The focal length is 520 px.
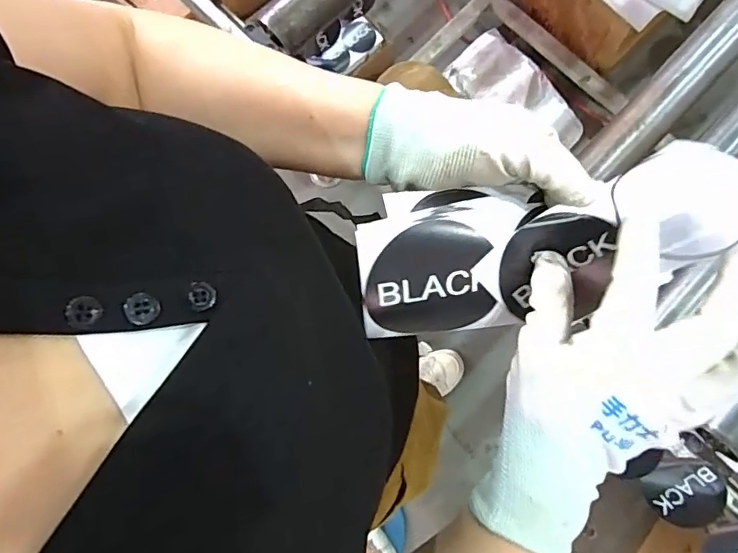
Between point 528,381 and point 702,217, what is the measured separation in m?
0.136

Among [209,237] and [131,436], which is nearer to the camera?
[131,436]

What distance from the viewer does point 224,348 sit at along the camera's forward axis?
19.7 cm

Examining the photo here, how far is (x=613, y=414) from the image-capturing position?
235mm

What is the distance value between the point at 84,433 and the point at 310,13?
1.875 feet

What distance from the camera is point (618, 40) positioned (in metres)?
0.987

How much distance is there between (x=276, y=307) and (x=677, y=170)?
0.242 metres

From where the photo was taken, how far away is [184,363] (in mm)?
188

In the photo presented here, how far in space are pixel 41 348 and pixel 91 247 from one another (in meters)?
0.034

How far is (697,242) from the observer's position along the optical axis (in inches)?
10.86

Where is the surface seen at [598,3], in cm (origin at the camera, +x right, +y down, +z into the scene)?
(47.0, -56.1, 96.1)

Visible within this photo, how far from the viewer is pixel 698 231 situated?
0.891ft

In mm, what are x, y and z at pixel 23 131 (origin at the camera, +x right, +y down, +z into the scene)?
(-114, -49, 183)

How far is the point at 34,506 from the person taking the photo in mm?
167

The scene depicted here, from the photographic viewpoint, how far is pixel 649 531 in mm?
1107

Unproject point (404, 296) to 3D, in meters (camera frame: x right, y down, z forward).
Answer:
(0.022, 0.010, 0.297)

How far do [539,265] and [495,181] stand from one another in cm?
5.5

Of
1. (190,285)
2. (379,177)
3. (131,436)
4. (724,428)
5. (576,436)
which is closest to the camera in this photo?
(131,436)

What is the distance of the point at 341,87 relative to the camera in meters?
0.294

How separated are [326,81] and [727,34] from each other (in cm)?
52.6

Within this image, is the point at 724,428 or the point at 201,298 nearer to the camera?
the point at 201,298

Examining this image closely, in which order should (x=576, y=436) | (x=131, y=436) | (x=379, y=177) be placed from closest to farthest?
(x=131, y=436) < (x=576, y=436) < (x=379, y=177)

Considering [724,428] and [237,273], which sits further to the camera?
[724,428]
